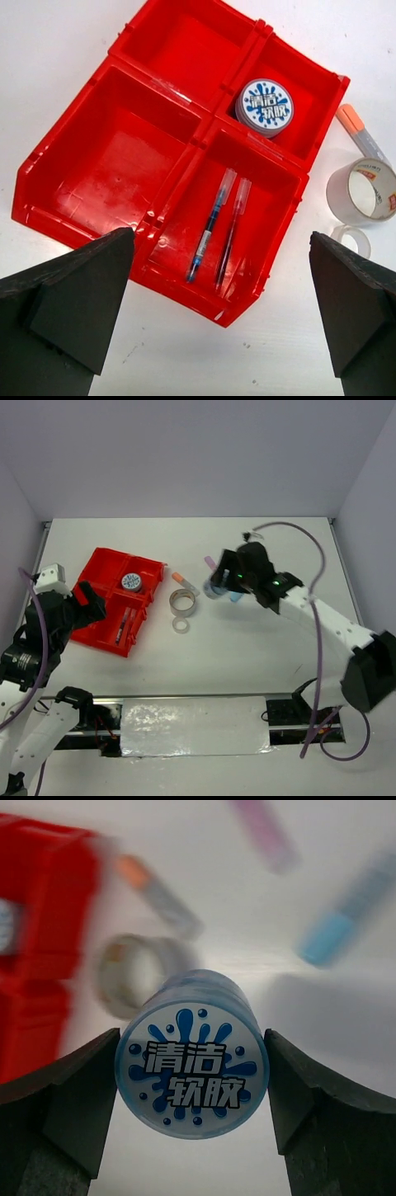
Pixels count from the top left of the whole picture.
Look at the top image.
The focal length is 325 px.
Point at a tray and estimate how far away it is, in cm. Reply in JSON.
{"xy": [100, 165], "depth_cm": 36.3}
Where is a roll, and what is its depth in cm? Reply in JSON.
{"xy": [265, 105], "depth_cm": 35.5}
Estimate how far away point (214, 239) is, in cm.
38.3
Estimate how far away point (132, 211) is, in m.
0.362
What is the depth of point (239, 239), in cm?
39.0
